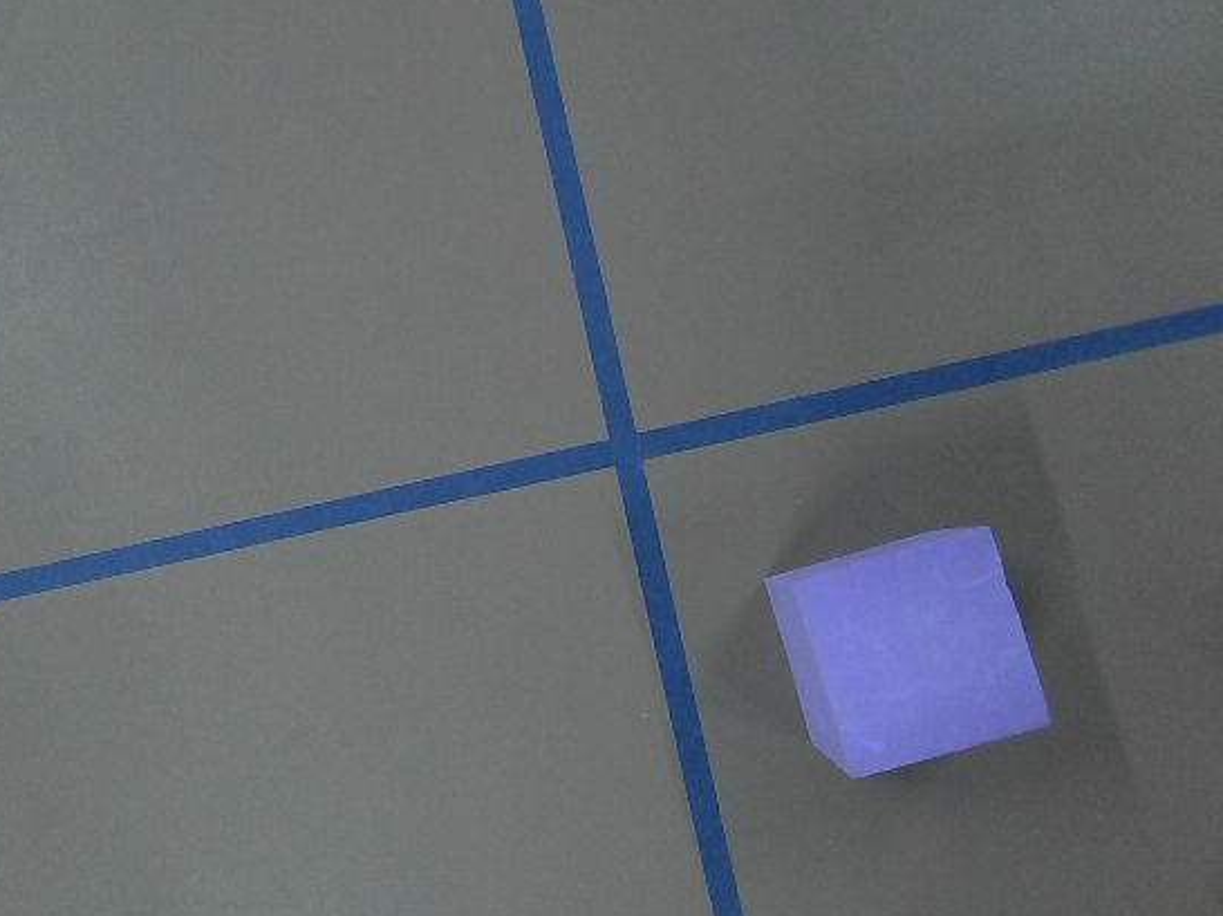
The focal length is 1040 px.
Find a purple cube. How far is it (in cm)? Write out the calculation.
Pixel: (906, 648)
Endpoints: (879, 546), (938, 755)
Size in the image = sqrt((938 - 879)^2 + (755 - 546)^2) = 217 px
Physical size: about 6.3 cm
Depth = focal length * physical size / size in the image = 1040 * 6.3 / 217 = 30.2 cm
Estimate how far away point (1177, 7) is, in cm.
36.4
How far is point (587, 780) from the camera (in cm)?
37.0
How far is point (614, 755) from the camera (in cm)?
37.0
